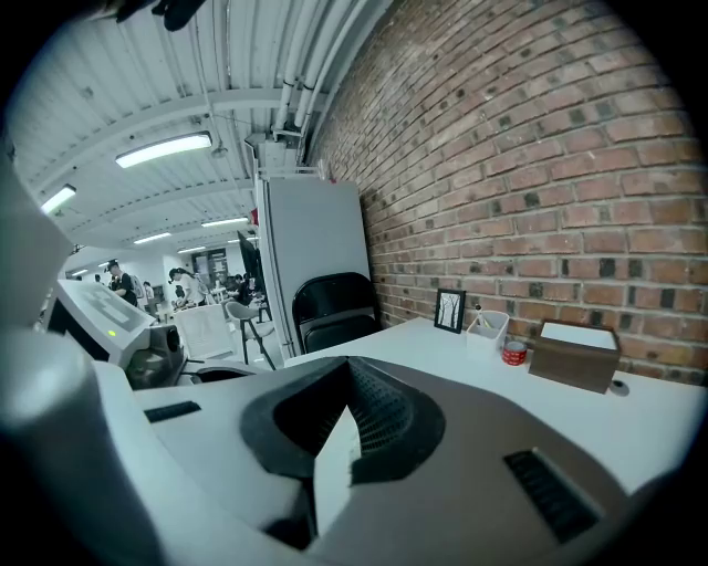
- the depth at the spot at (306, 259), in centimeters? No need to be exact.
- approx. 79 cm
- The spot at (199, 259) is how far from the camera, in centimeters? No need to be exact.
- approx. 310 cm
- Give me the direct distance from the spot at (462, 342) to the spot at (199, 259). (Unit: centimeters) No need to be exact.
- approx. 479 cm
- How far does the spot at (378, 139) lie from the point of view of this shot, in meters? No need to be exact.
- approx. 0.73 m
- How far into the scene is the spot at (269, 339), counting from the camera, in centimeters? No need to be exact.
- approx. 235 cm
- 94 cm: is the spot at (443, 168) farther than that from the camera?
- no
